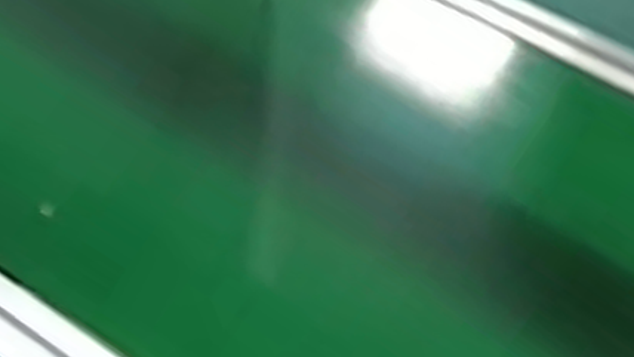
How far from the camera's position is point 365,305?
1224mm

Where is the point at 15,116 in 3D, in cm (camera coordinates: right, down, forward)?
(-26.5, -5.5, 97.3)

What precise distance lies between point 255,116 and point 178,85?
9.5cm

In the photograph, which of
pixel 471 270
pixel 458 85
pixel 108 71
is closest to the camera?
pixel 108 71

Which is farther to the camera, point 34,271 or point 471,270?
point 471,270

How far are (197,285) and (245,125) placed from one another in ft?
0.612

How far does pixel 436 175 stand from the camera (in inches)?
45.91

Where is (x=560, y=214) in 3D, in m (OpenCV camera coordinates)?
(0.247, 0.037, 1.174)

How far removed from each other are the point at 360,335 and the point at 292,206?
174 mm

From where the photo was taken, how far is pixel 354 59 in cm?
106.9

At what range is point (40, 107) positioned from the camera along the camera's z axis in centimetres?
98.1

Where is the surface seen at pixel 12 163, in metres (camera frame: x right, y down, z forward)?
(-0.274, -0.014, 0.995)

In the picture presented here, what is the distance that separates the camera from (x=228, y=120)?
3.570 feet

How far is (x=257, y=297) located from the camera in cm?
119.4

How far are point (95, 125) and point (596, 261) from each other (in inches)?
20.83

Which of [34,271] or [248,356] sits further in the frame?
[248,356]

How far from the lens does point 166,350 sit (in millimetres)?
1190

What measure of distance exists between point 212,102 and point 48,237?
0.671 feet

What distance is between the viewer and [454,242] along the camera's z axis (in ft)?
3.926

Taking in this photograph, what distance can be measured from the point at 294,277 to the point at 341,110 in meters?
0.200

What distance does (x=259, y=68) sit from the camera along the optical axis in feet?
3.470

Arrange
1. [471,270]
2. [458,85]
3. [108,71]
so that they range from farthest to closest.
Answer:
1. [471,270]
2. [458,85]
3. [108,71]
